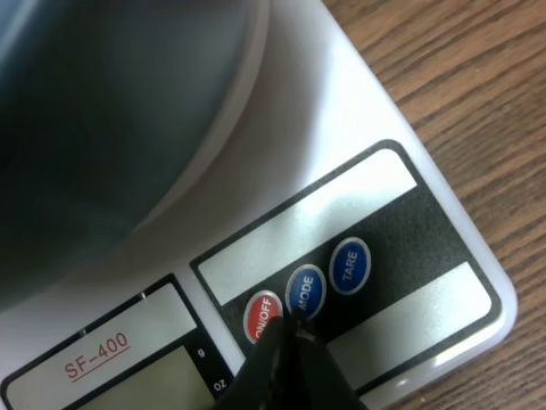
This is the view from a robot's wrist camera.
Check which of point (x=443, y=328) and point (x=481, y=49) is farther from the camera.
point (x=481, y=49)
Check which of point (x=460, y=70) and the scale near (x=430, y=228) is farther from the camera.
point (x=460, y=70)
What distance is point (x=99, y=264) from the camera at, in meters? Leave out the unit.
0.116
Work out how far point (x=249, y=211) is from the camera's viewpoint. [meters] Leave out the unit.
0.107
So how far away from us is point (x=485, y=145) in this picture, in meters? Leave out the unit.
0.113
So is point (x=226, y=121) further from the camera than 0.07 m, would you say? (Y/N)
Y.
